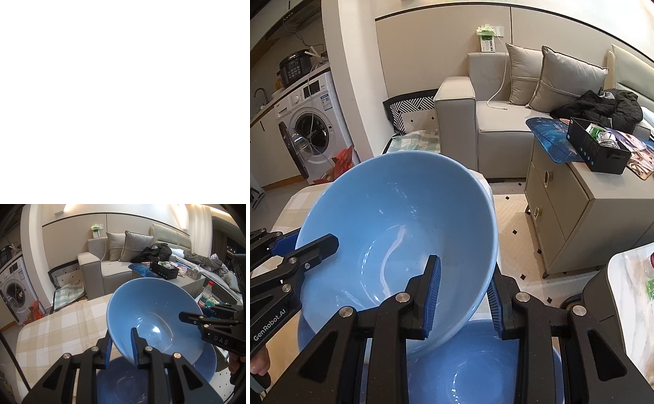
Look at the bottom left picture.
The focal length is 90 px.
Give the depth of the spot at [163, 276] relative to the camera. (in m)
0.543 metres
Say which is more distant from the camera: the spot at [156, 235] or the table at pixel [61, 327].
the spot at [156, 235]
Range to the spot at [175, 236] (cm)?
157.6 centimetres
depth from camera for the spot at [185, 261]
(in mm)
1186 millimetres
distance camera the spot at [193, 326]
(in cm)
13.8 centimetres
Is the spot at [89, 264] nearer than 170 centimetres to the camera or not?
yes
